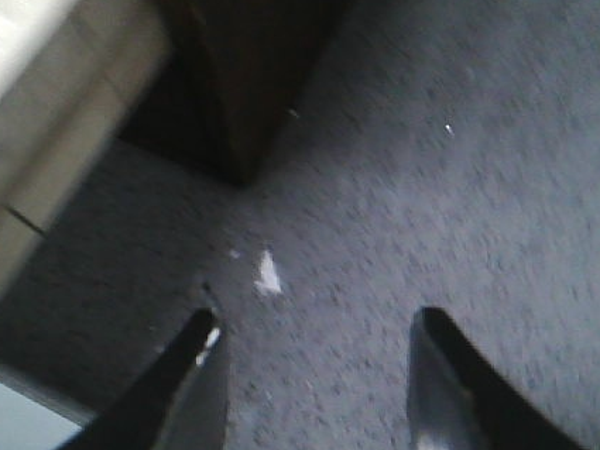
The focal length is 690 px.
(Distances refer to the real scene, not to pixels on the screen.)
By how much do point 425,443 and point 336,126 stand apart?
266 mm

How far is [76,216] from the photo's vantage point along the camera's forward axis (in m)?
0.35

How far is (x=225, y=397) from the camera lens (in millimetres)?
114

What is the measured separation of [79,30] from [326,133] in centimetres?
18.8

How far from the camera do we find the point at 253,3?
0.781 ft

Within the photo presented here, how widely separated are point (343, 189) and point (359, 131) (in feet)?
0.11

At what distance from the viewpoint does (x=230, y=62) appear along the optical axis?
0.802 feet

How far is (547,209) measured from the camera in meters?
0.33

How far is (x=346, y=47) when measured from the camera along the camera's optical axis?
0.37 metres

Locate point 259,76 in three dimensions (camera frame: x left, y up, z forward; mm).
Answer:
(17, 60, 279)

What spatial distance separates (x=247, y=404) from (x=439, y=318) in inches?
8.45

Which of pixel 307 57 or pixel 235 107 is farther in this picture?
pixel 307 57

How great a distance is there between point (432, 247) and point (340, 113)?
0.09 meters

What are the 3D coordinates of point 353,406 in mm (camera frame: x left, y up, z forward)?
(-23, -79, 308)

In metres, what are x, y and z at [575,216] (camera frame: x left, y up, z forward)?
(-0.133, 0.004, 0.332)

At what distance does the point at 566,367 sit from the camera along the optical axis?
308 millimetres

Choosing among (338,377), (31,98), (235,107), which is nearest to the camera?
(31,98)

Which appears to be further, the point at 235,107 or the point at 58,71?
the point at 235,107

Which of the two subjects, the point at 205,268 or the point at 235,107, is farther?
the point at 205,268

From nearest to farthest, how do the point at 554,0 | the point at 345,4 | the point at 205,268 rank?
the point at 205,268 < the point at 345,4 < the point at 554,0

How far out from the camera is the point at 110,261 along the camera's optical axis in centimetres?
33.8

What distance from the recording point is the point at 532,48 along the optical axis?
368 millimetres

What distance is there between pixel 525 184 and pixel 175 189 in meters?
0.17
